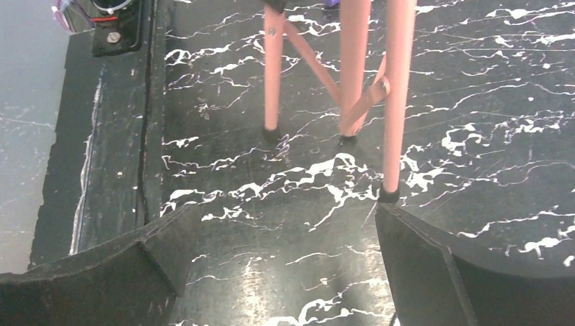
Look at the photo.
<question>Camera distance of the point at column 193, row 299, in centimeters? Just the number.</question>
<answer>30.5</answer>
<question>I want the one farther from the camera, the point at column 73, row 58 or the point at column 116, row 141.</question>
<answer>point at column 73, row 58</answer>
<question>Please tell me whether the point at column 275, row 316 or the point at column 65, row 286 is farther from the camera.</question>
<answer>point at column 275, row 316</answer>
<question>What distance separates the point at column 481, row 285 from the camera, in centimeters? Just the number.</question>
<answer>6.7</answer>
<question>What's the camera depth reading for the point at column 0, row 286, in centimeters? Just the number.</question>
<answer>5.2</answer>
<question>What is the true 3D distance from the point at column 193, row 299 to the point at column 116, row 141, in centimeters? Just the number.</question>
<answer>21.8</answer>
